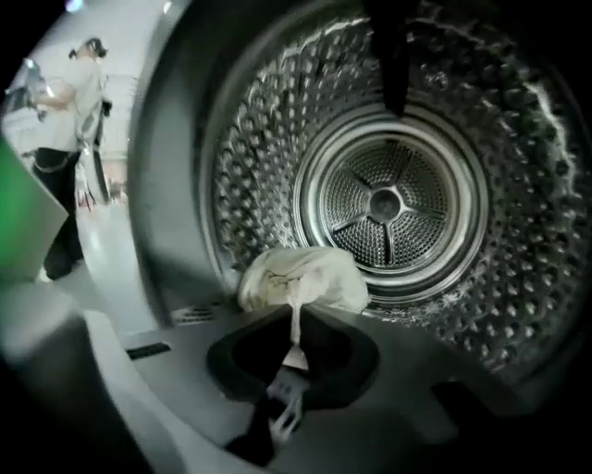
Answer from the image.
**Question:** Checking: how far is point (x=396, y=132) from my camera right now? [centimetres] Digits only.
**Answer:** 29

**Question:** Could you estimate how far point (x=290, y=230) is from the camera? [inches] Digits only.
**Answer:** 19

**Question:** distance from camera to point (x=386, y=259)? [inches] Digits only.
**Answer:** 15

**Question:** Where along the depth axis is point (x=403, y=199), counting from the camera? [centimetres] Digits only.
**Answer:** 33

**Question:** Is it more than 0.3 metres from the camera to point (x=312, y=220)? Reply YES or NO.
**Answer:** YES

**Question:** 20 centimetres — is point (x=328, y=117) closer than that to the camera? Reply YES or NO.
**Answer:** NO

